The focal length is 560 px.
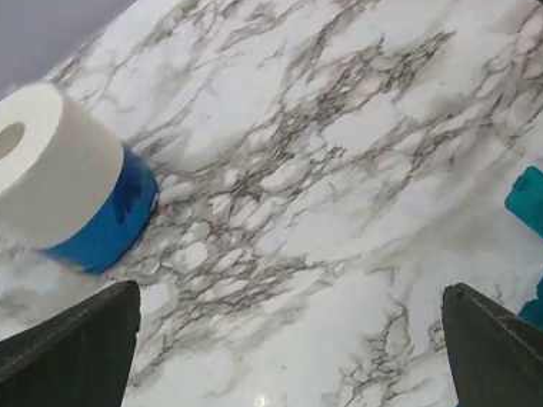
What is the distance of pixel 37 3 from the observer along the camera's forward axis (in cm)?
61.1

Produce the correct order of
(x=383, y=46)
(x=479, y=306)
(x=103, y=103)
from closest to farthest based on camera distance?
1. (x=479, y=306)
2. (x=383, y=46)
3. (x=103, y=103)

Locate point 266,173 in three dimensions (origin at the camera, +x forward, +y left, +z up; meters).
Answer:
(0.432, 0.003, 0.023)

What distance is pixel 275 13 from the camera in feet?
1.705

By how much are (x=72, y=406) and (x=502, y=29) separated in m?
0.389

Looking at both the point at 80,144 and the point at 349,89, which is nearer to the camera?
the point at 80,144

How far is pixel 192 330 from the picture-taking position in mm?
394

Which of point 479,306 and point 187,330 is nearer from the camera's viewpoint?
point 479,306

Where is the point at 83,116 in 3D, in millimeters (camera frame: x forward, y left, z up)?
(419, 136, 63)

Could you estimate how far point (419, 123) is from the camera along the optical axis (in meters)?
0.389

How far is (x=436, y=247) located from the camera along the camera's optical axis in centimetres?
34.0

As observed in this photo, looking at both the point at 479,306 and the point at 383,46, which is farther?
the point at 383,46

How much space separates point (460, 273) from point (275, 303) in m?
0.123

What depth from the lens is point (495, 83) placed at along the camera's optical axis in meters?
0.376

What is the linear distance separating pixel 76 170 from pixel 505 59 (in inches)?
12.21

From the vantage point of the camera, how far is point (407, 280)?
13.32 inches

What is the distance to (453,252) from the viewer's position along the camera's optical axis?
333 mm

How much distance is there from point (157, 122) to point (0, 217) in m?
0.170

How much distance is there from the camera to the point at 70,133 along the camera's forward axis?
40.0cm

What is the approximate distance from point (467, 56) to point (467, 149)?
80 mm

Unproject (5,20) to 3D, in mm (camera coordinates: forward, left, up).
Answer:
(608, 277, 190)

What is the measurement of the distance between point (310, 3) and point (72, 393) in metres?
0.455

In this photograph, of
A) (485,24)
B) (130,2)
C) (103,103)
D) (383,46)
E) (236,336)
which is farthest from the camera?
(130,2)
